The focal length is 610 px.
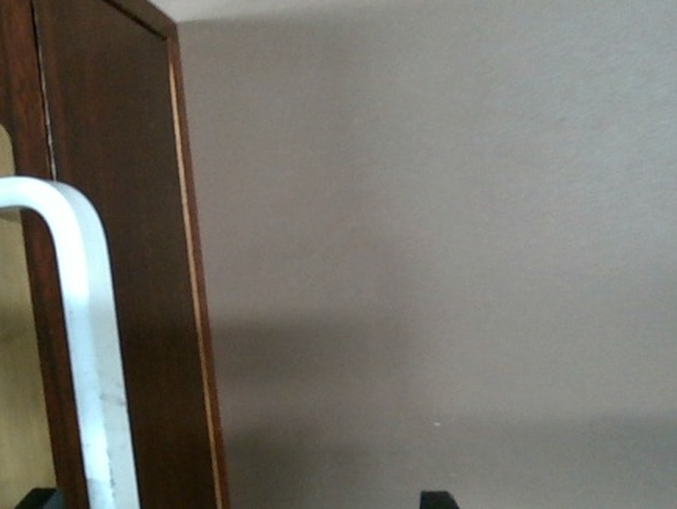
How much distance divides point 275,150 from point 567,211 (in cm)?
13.5

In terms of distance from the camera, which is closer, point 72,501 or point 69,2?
point 72,501

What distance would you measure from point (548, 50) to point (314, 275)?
14.1 cm

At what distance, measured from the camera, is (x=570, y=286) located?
0.27 m

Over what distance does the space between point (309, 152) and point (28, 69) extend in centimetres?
13.9

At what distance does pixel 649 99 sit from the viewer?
26.6 centimetres

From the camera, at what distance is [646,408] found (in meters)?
0.27

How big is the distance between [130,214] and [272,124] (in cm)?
9.2

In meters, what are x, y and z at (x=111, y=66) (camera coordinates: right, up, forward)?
(-0.089, 0.073, 0.233)

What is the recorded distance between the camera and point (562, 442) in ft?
0.90

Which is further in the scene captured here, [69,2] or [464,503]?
[464,503]

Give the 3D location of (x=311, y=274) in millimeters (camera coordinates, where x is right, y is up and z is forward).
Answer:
(-14, -10, 294)

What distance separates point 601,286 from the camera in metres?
0.27

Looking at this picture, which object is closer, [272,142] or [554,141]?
[554,141]

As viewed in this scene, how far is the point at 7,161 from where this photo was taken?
0.16 m

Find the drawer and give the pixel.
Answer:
[113, 305]

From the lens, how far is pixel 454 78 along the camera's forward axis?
0.28 metres

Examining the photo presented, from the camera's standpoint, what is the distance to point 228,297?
30.2 centimetres
